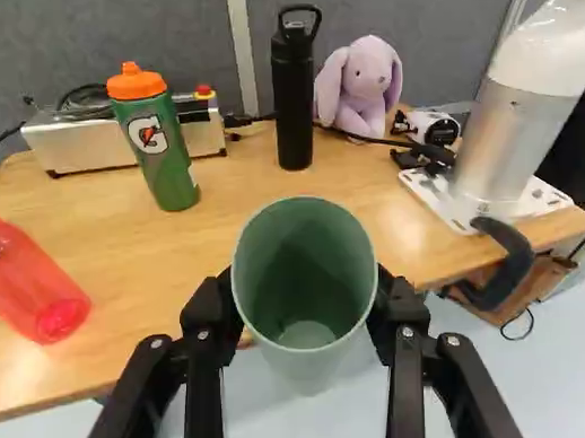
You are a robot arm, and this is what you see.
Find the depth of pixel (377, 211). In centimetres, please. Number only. 45.4
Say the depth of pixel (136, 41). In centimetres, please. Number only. 61.1
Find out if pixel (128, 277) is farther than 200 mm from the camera yes
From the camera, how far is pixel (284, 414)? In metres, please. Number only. 0.814
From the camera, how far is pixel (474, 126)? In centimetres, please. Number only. 40.3
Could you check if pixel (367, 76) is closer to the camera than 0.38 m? no
